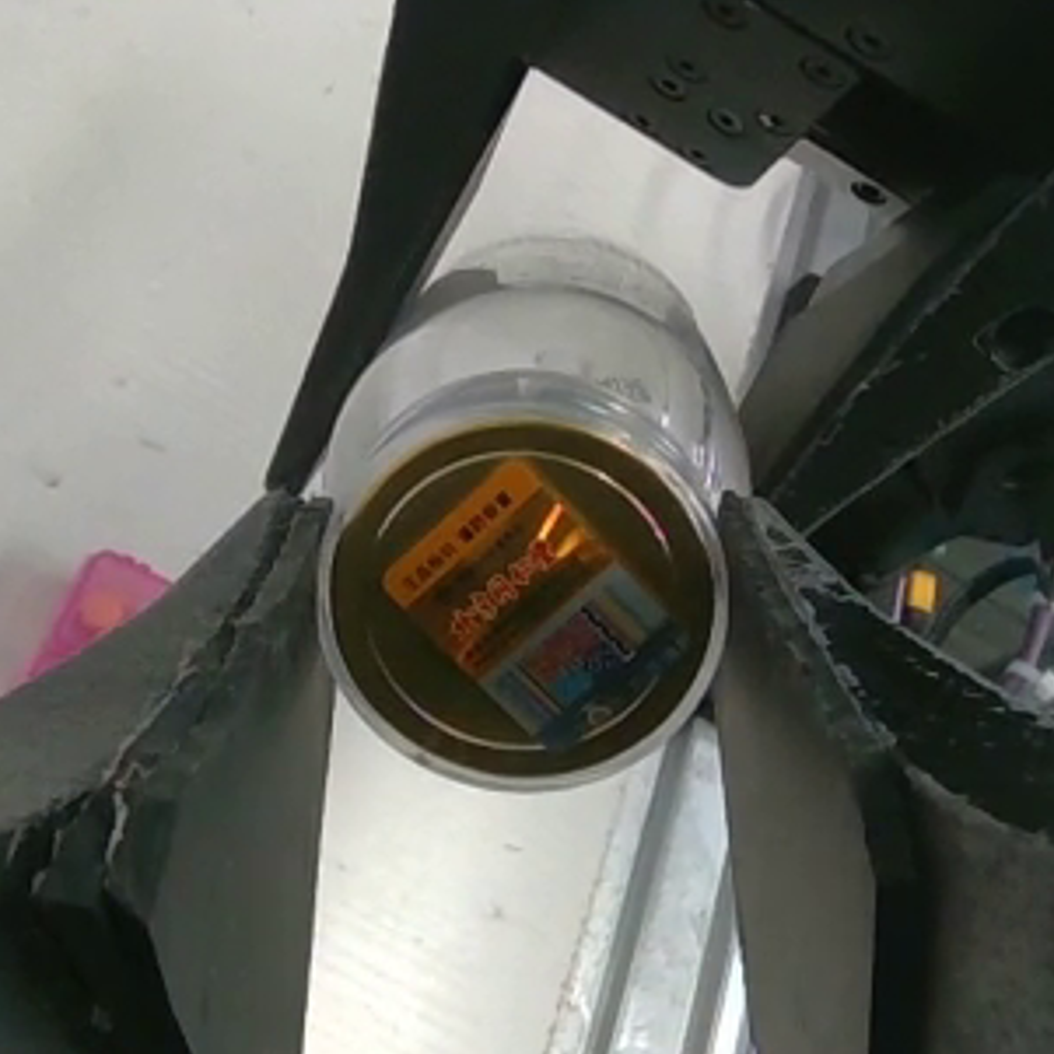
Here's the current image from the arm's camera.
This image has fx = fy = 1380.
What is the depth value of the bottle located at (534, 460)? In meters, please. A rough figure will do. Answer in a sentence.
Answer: Measured from the camera, the bottle located at (534, 460) is 0.13 meters away.
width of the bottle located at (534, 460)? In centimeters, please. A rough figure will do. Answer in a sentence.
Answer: Width-wise, the bottle located at (534, 460) comes in at 4 centimeters.
